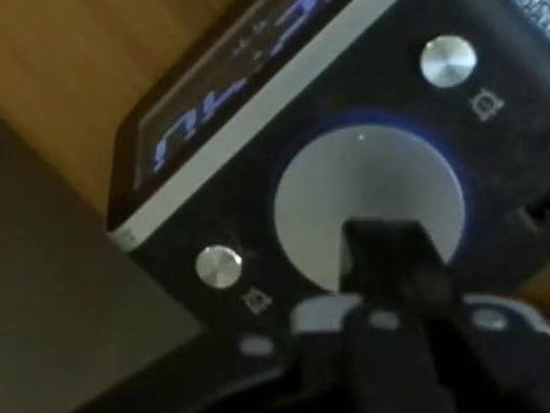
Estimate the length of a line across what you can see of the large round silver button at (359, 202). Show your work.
Physical span ≈ 3.9 cm
Edge pixels: (273, 225), (457, 176)
Apparent span = √((457 − 273)² + (225 − 176)²) = 190 px
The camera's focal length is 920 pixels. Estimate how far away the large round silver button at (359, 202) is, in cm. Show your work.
Distance = focal length × physical span ÷ apparent span = 920 × 3.9 ÷ 190 = 18.9 cm
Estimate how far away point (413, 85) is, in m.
0.181
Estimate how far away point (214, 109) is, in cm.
21.1
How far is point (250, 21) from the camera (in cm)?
22.7
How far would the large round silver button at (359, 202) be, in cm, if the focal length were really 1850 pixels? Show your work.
Distance = focal length × physical span ÷ apparent span = 1850 × 3.9 ÷ 190 = 38.0 cm
